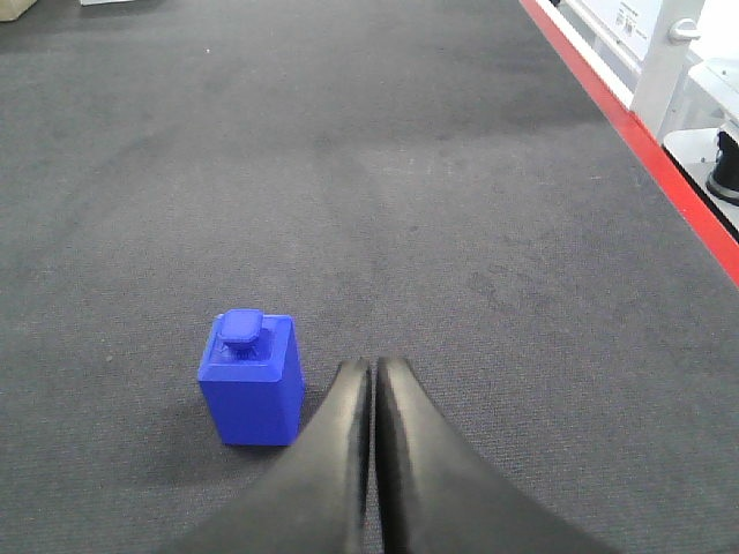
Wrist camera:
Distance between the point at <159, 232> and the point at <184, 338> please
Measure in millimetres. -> My estimate is 124 mm.
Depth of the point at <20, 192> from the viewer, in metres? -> Depth: 0.53 m.
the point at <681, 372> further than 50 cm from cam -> No
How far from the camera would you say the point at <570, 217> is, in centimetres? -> 49 cm or so.
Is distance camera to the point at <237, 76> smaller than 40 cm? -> No
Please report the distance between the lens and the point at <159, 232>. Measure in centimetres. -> Looks like 48 cm.
